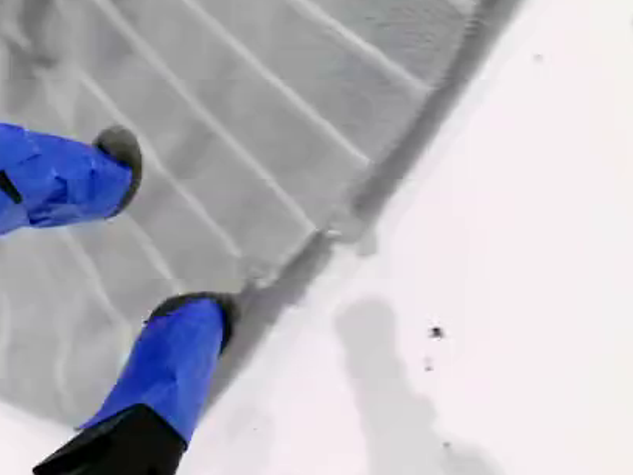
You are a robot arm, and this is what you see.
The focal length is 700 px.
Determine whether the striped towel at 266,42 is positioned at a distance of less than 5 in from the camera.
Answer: No
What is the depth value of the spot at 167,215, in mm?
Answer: 229 mm
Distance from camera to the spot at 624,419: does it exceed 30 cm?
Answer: No
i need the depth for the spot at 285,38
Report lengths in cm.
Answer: 21.2 cm
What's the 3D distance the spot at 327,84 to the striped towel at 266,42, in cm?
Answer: 2.8 cm
